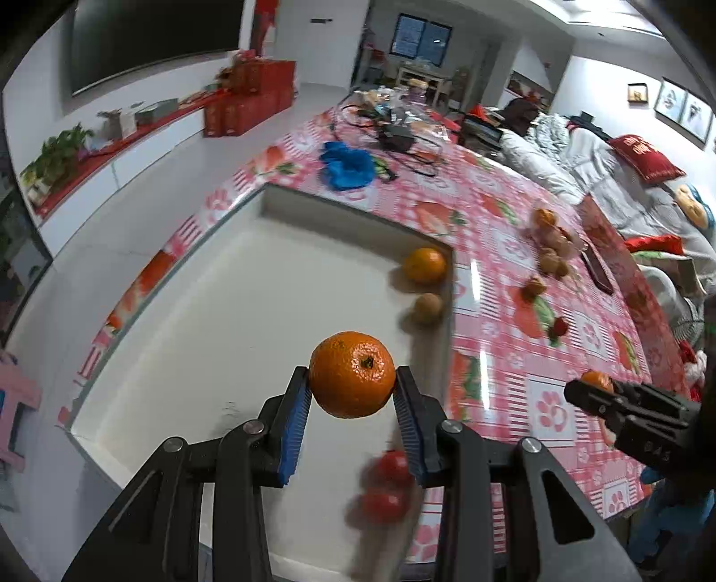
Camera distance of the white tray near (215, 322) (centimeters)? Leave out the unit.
19.1
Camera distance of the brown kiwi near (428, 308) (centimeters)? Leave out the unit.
21.3
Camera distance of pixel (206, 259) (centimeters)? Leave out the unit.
20.8
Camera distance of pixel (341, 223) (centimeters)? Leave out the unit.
26.6
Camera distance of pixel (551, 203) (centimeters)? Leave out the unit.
55.2
